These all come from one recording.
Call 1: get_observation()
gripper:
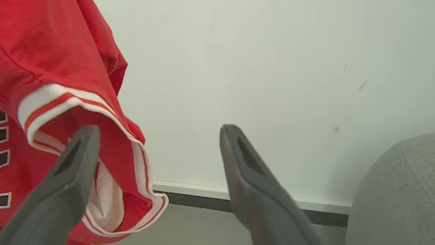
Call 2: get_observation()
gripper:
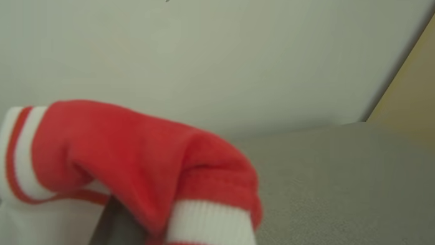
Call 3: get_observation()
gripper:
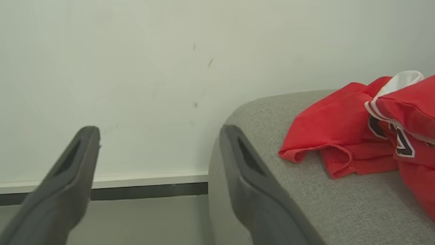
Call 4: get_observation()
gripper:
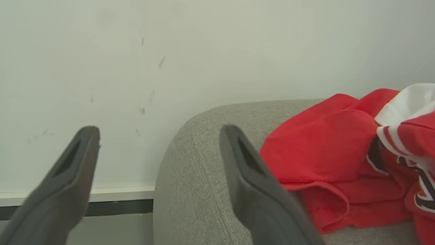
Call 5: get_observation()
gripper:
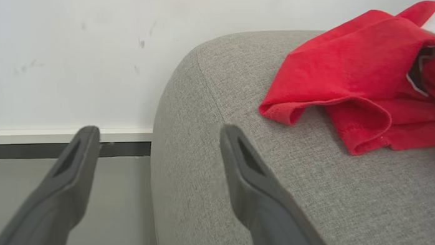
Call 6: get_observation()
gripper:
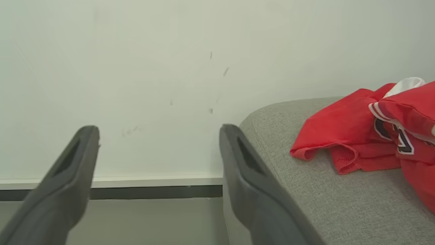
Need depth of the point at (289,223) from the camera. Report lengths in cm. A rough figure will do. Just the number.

7

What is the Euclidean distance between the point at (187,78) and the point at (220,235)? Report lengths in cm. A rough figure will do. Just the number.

37

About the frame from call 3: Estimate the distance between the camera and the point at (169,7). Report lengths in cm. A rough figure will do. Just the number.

55

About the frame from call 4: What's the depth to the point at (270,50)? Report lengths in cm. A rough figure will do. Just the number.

53

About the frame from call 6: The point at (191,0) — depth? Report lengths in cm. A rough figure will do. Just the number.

59

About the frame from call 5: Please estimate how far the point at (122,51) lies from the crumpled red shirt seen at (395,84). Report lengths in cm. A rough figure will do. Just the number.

39

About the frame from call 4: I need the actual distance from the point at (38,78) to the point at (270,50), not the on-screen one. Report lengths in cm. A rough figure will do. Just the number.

39

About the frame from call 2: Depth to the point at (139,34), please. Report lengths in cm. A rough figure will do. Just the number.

41

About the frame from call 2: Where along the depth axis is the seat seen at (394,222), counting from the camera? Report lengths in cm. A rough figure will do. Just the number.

39

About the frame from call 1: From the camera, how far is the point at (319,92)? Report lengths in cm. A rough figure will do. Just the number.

60

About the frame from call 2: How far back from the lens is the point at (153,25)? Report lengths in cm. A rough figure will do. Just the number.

41

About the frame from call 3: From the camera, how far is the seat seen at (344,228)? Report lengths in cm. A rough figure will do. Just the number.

28

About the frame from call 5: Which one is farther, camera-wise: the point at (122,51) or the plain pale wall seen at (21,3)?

point at (122,51)

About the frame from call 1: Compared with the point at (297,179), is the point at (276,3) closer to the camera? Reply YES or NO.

YES

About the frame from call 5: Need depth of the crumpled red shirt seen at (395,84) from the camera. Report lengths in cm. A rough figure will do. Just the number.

21

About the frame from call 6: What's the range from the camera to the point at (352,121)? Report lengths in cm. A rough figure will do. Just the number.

39

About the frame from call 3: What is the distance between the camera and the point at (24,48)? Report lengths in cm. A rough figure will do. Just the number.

54

